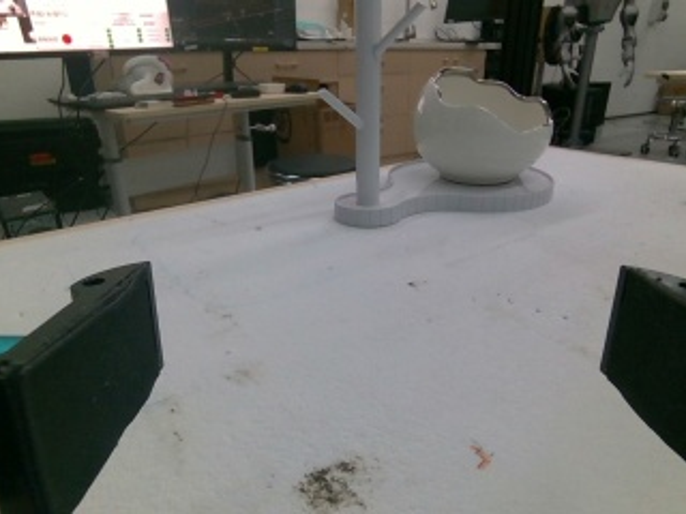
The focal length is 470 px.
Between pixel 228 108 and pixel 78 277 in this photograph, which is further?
pixel 228 108

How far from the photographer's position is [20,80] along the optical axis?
7.650 ft

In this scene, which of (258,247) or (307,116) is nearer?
(258,247)

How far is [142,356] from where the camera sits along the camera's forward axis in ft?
0.268

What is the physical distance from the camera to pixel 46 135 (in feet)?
6.177

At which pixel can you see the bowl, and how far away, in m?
(483, 123), 0.414 m

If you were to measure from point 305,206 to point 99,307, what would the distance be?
37.6 cm

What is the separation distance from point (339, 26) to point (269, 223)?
8.735 feet

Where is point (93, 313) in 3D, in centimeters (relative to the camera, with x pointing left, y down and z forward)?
(3.8, 0.9, 7.0)

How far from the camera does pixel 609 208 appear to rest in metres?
0.446

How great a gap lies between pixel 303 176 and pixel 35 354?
4.334 ft

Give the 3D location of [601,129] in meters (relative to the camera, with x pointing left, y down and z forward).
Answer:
(-2.145, -1.061, 3.882)

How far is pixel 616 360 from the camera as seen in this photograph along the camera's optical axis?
9.2 centimetres

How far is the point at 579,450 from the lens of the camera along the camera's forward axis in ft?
0.564

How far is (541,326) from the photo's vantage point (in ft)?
0.825

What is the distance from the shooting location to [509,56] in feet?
8.791

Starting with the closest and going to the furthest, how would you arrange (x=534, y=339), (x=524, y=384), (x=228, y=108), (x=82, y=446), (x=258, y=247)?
(x=82, y=446) → (x=524, y=384) → (x=534, y=339) → (x=258, y=247) → (x=228, y=108)

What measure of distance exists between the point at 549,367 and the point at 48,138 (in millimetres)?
2193
